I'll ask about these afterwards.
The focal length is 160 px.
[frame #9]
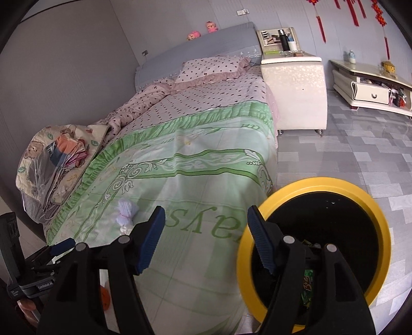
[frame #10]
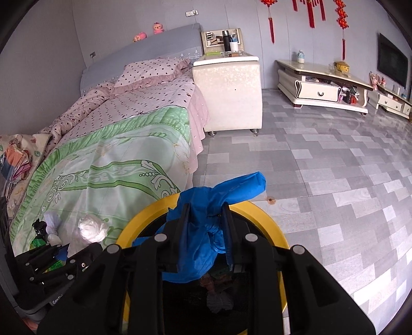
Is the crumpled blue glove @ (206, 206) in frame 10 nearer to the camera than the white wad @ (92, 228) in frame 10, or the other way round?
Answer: The crumpled blue glove
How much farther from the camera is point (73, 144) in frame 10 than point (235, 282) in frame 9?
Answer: 50.3 centimetres
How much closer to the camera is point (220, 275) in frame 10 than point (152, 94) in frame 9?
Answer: 125.5 centimetres
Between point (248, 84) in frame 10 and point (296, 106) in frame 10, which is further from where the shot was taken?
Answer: Point (296, 106) in frame 10
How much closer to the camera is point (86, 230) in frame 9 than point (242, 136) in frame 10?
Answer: 80.2 centimetres
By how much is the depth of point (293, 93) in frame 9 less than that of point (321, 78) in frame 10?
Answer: 30.7 centimetres
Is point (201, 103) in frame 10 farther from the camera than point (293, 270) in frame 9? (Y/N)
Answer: Y
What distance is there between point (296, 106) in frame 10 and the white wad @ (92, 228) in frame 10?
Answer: 188.5 centimetres
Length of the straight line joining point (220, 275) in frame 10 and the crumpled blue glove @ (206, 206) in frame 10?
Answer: 34.4 centimetres
